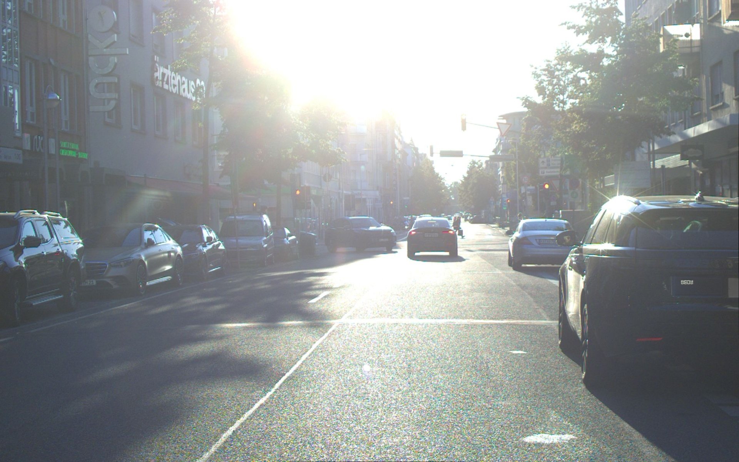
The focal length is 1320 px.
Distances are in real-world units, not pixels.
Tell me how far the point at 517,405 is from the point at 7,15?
23259 mm

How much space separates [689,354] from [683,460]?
246 cm

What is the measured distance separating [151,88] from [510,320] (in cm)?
3010

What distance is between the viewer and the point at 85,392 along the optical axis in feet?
38.3

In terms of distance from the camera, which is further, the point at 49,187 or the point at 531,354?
the point at 49,187

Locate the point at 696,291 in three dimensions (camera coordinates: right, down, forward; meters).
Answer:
(2.53, 0.49, 10.14)

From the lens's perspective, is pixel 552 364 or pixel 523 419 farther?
pixel 552 364

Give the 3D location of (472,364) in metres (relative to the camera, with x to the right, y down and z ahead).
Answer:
(1.05, 1.37, 13.20)

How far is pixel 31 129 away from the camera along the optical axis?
31.9 m

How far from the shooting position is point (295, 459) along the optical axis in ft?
26.7

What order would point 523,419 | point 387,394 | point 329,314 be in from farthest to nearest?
1. point 329,314
2. point 387,394
3. point 523,419

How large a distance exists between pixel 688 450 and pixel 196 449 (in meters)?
3.20

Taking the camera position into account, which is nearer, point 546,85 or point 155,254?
point 155,254

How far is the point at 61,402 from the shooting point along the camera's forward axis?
36.7ft

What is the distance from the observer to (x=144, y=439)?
9.00 m

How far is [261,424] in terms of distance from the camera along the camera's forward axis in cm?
950

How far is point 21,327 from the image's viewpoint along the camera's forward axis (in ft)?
65.7

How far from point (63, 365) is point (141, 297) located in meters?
12.2

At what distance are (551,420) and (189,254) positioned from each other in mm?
21394

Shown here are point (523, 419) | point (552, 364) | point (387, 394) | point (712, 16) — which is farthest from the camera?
point (712, 16)

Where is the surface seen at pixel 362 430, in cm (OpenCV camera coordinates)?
(-3, 141, 919)

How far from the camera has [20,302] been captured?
65.1 ft

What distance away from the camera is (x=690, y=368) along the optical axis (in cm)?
1127
